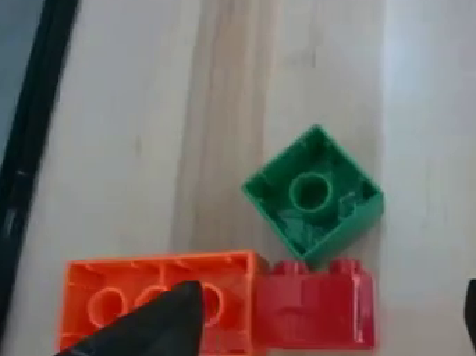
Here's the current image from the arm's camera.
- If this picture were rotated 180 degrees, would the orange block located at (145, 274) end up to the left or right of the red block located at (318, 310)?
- Right.
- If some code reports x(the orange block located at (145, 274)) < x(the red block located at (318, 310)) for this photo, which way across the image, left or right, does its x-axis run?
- Right.
